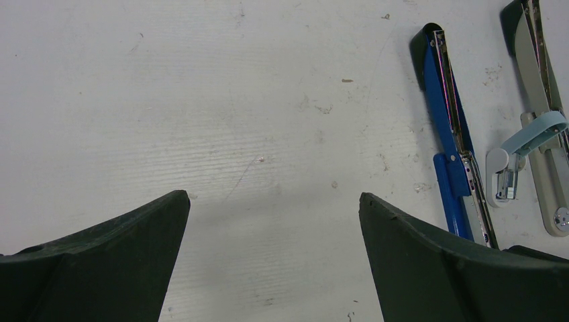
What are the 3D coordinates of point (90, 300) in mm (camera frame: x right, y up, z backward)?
(-50, -35, -75)

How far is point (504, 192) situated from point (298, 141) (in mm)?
238

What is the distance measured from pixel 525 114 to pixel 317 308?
0.336m

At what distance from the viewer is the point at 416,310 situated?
8.5 cm

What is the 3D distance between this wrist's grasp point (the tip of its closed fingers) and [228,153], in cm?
13.4

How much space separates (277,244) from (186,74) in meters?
0.180

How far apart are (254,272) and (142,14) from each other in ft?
0.851

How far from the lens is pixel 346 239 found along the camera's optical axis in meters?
0.290

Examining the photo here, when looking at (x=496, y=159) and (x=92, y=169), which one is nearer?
(x=92, y=169)

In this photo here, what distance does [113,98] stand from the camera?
254mm

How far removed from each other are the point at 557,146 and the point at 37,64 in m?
0.532

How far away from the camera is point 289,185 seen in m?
0.282

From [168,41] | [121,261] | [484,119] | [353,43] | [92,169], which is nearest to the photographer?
[121,261]

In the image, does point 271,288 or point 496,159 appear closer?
point 271,288

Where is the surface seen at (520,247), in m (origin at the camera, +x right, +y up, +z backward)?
(0.227, -0.080, -0.274)

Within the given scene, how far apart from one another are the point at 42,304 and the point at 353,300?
10.87 inches

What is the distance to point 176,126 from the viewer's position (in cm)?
26.4

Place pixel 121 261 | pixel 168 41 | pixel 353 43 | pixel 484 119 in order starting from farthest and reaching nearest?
1. pixel 484 119
2. pixel 353 43
3. pixel 168 41
4. pixel 121 261

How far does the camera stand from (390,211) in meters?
0.111

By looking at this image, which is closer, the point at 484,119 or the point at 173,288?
the point at 173,288

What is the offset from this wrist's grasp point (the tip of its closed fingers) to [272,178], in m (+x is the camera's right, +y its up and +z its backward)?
(-0.005, 0.004, -0.130)

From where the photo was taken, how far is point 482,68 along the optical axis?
34.6cm

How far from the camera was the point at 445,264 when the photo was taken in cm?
7.0

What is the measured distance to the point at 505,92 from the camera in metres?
0.351

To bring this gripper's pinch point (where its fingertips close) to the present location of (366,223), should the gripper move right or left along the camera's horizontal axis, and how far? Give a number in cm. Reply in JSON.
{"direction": "right", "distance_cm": 4.5}

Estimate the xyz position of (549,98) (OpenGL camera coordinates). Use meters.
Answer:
(0.306, 0.075, -0.329)

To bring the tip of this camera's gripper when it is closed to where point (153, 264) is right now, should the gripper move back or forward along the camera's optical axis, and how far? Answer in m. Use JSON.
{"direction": "back", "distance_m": 0.040}
